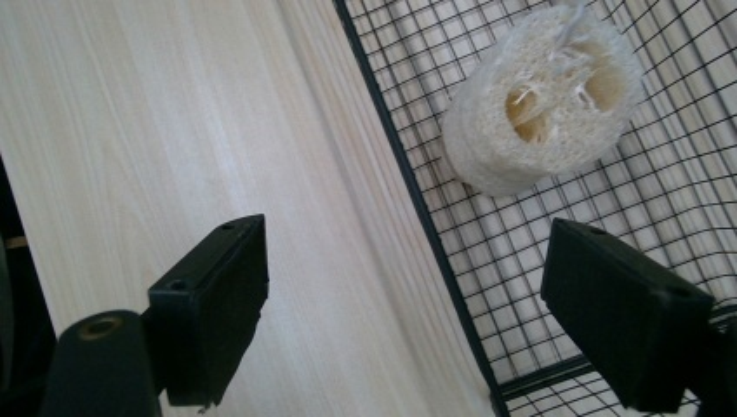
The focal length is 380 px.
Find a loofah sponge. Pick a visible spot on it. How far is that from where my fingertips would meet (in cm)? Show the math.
Where the fingertips would meet: at (397, 237), depth ≈ 11.2 cm
Loofah sponge: at (537, 115), depth ≈ 14.7 cm
Forward = object depth - fingertip depth = 14.7 - 11.2 = 3.5 cm
Right of the fingertips ≈ 5.8 cm
Down from the fingertips ≈ -4.5 cm
Distance = √(forward² + right² + down²) = √(3.5² + 5.8² + (-4.5)²) = 8.1 cm
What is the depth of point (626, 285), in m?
0.070
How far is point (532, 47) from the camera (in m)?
0.139
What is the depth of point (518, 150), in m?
0.144
